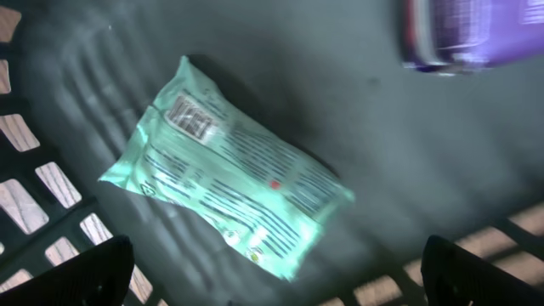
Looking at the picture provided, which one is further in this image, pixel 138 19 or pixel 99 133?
pixel 99 133

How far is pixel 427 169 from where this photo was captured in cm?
17.8

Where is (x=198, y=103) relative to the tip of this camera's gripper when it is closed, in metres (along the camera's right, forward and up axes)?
(-0.041, 0.060, 0.062)

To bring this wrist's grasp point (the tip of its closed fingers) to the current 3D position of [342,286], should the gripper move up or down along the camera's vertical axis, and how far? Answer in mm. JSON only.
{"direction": "down", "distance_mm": 61}

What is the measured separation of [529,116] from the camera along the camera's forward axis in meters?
0.174

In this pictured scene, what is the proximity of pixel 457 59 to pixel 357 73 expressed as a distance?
5.5 centimetres

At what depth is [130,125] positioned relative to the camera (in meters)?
0.170

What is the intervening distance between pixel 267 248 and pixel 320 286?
61mm

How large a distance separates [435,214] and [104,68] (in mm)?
229

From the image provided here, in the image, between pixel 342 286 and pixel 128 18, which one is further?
pixel 342 286

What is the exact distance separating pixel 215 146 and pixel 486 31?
13.4cm

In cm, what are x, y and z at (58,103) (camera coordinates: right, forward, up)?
(-13.1, 16.6, 3.1)

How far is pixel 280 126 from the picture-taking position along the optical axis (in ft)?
0.555

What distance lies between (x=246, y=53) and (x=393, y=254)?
6.47 inches

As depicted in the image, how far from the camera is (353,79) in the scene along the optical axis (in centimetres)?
16.3

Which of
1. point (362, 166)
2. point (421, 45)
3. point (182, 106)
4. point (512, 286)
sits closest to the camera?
point (512, 286)

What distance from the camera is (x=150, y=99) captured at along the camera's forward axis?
164 millimetres

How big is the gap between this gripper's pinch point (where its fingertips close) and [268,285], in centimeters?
11.3

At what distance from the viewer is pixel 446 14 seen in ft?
0.374

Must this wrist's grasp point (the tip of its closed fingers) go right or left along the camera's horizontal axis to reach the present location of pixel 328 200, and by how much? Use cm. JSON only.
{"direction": "right", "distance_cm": 3.5}

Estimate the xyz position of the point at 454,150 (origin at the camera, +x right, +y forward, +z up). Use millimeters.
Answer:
(117, 177, 3)

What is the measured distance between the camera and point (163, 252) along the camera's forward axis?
0.610 feet

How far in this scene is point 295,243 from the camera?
0.537 ft

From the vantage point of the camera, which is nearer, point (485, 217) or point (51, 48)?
point (51, 48)

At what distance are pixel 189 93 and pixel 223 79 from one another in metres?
0.021

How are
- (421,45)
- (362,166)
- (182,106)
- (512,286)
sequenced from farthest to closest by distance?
(362,166) → (182,106) → (421,45) → (512,286)

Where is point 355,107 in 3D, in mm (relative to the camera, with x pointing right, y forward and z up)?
(50, 167, 28)
